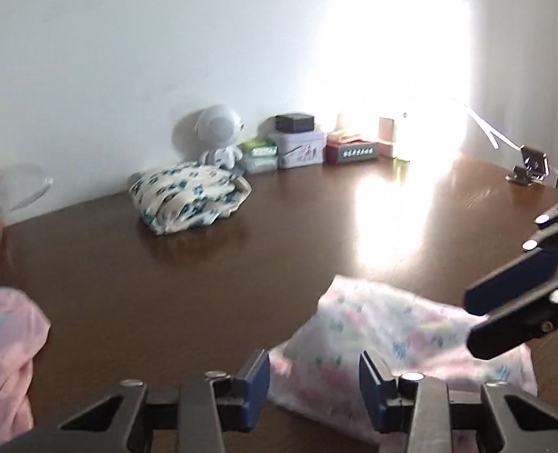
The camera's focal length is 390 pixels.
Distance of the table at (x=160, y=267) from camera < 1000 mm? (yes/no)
Yes

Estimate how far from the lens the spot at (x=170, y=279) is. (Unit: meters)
Around 0.399 m

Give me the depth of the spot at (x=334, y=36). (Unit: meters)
Around 0.763 m

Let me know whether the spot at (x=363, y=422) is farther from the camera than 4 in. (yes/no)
Yes

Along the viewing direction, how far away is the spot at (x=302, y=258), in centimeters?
Around 42.4 cm

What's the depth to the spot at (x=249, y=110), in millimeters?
Around 754 mm

